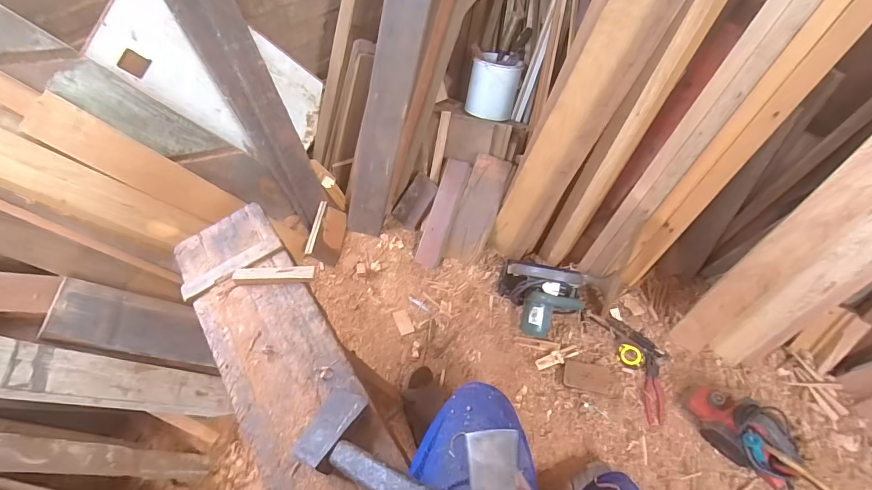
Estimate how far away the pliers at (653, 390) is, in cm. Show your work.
Edges: (649, 354), (654, 426)
Real size across the line of sight ≈ 20.6 cm
Size in pixels = √((654 − 649)² + (426 − 354)²) = 72 px
Focal length ≈ 410 px
Distance from the camera = focal length × real size / size in pixels = 410 × 20.6 / 72 = 117.3 cm
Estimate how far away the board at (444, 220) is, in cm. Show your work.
Edges: (459, 160), (424, 266)
Real size across the line of sight ≈ 38.2 cm
Size in pixels = √((459 − 424)² + (266 − 160)²) = 112 px
Distance from the camera = focal length × real size / size in pixels = 410 × 38.2 / 112 = 139.8 cm
